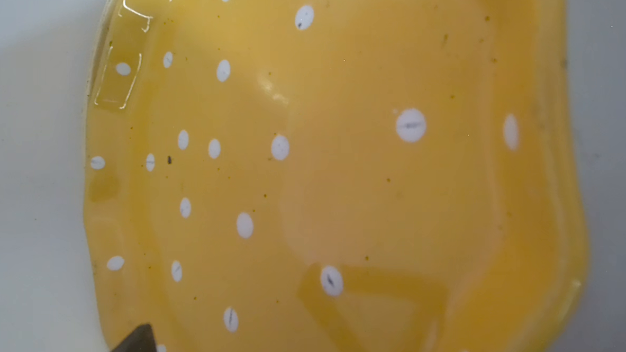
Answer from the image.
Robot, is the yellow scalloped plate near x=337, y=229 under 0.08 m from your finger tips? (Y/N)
Y

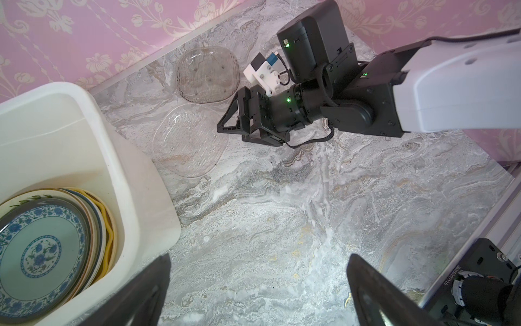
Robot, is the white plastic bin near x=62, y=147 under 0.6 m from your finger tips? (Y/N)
Y

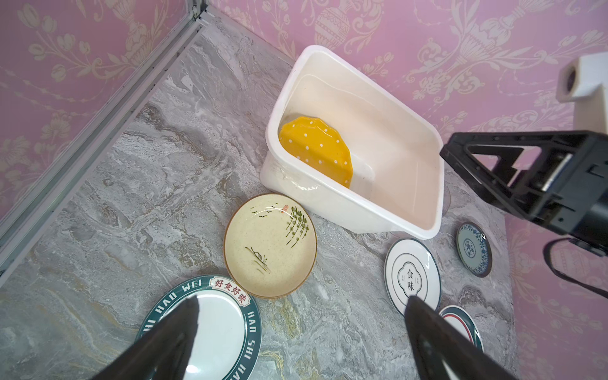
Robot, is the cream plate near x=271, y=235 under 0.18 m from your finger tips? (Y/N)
N

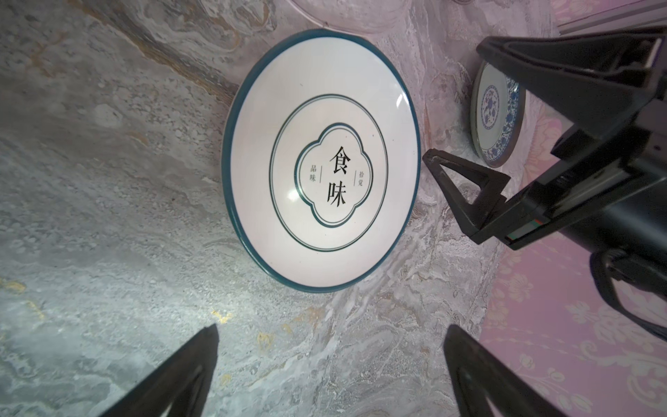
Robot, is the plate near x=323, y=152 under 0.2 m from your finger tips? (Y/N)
Y

